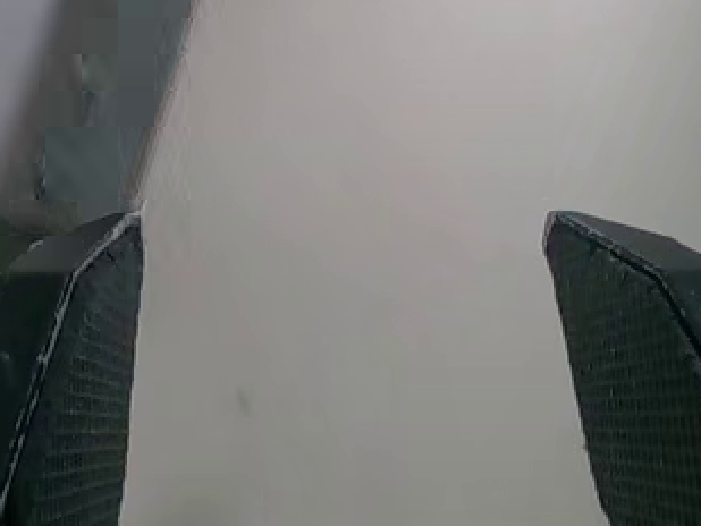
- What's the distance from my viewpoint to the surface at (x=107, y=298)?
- Roughly 8.7cm.
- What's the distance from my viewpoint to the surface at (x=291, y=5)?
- Roughly 20.3cm.
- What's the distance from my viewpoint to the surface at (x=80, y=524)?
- Roughly 7.4cm.
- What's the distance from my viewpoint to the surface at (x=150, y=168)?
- Roughly 18.1cm.
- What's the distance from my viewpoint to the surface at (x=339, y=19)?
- Roughly 20.2cm.
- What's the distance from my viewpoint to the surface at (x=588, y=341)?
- Roughly 9.7cm.
